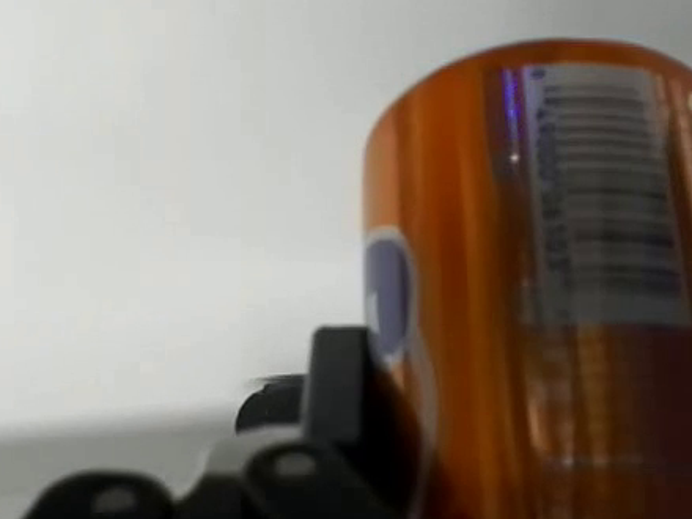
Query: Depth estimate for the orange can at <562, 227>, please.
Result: 14.3cm.
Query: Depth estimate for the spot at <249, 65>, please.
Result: 24.1cm.
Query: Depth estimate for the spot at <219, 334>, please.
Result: 36.9cm.
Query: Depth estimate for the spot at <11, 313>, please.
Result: 35.5cm.
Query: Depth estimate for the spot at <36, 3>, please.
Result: 22.5cm.
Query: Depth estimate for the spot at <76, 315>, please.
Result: 35.7cm.
